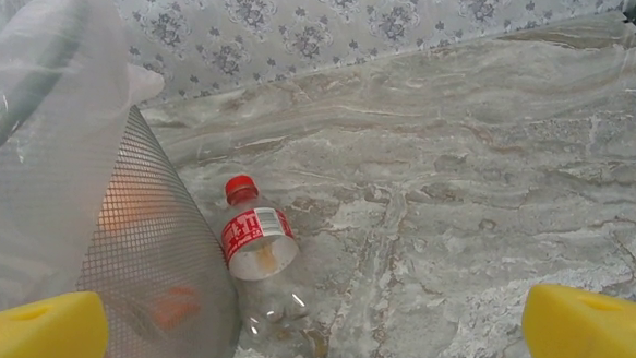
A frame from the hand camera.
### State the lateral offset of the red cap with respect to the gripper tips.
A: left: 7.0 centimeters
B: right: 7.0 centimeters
A: left: 7.0 centimeters

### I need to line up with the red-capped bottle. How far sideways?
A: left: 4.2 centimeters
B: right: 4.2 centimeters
A: left: 4.2 centimeters

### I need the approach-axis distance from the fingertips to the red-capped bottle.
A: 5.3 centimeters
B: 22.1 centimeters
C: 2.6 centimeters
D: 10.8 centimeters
B: 22.1 centimeters

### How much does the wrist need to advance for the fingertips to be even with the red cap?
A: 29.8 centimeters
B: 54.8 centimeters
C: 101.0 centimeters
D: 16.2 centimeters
A: 29.8 centimeters

